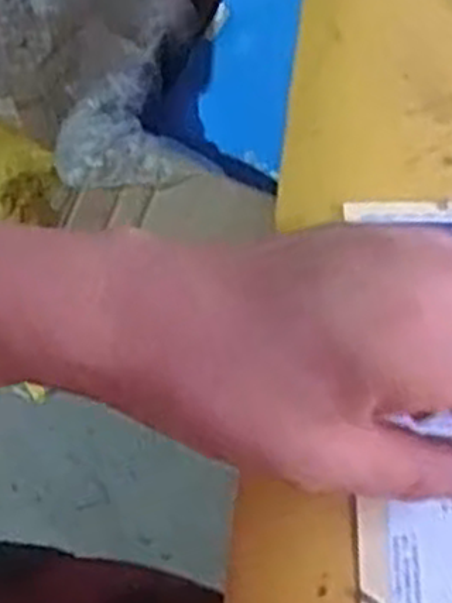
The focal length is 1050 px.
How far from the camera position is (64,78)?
1.097 meters

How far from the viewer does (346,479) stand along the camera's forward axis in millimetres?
313

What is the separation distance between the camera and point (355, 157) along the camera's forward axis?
42.2 cm

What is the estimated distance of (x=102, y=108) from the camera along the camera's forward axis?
2.954ft

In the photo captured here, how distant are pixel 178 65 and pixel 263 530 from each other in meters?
0.644

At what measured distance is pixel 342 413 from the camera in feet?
0.952

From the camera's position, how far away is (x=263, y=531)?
363 mm

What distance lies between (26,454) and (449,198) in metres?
0.822

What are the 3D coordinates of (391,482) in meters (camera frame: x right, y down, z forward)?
(0.050, 0.054, 0.316)

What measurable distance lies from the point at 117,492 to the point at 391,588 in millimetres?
840

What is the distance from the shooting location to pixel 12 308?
0.297m

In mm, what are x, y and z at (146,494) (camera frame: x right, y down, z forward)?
(-88, 214, 1168)

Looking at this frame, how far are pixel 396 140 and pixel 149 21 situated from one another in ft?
1.763

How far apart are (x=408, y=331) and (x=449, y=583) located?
0.117 meters

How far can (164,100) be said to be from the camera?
936mm

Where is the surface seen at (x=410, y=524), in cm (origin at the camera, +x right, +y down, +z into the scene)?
(6.3, 7.6, 35.9)

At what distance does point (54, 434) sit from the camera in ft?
3.768
